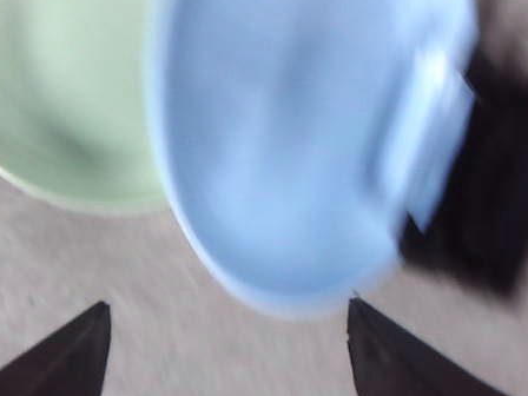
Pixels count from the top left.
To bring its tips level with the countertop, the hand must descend 20.6 cm.
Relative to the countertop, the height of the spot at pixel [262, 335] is 0.0 cm.
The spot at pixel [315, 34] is 8.8 cm above the countertop.
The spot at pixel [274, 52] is 9.9 cm above the countertop.
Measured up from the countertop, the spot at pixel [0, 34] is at 11.2 cm.
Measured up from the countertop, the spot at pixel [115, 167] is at 5.5 cm.
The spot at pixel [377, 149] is 5.1 cm above the countertop.
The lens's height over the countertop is 32.7 cm.
